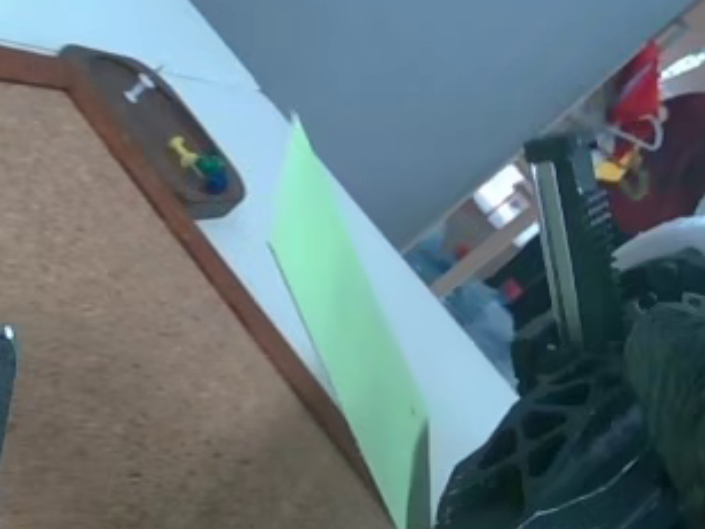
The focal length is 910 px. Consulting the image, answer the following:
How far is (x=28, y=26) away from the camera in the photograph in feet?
1.294

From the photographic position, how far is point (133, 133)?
37.4cm

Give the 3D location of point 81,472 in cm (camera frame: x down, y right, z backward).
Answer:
(4.7, -6.1, -19.8)

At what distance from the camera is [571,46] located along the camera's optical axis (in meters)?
0.829

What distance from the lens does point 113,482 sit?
0.205 metres

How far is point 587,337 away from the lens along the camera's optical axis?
0.182m

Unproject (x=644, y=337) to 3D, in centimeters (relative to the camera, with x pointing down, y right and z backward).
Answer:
(0.9, 3.4, -10.9)

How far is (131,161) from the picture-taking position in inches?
13.20

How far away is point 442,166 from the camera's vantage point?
2.823ft

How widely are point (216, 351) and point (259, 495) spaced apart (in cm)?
5.7

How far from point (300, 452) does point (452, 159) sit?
599 millimetres

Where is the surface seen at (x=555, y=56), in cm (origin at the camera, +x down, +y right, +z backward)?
(-18.7, 17.9, -83.2)

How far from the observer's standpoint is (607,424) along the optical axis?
5.71 inches

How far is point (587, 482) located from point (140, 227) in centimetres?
20.7

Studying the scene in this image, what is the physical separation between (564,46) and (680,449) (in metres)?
0.778

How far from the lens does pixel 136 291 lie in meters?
0.276
